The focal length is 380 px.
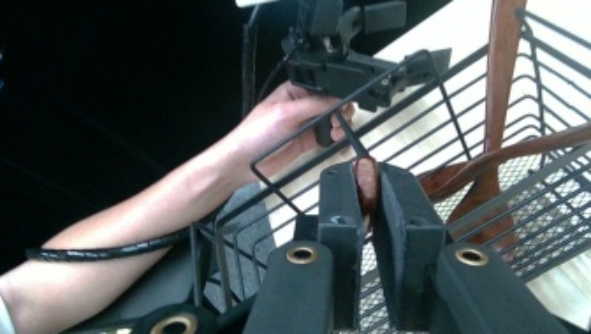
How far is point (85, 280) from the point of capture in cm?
35.8

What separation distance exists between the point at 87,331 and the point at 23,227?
86.7 cm

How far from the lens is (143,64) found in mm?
1030

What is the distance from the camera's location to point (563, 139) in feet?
0.464

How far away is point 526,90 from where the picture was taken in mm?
314

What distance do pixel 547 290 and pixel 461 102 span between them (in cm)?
18.1

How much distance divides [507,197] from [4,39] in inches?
44.52

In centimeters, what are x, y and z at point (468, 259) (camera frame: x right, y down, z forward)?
(3.2, 1.7, 6.8)

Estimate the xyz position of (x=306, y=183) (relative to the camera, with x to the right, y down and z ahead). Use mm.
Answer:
(13, 17, 394)

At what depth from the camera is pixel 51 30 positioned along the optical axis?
92.9 cm

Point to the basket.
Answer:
(569, 173)

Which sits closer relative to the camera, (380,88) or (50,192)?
(380,88)

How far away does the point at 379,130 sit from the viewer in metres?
0.383

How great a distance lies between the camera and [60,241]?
14.57 inches

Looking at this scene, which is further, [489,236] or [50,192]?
[50,192]

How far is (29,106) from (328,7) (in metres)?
1.018

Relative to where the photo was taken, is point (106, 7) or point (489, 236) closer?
point (489, 236)

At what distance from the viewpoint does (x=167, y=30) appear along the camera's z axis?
97.5 centimetres
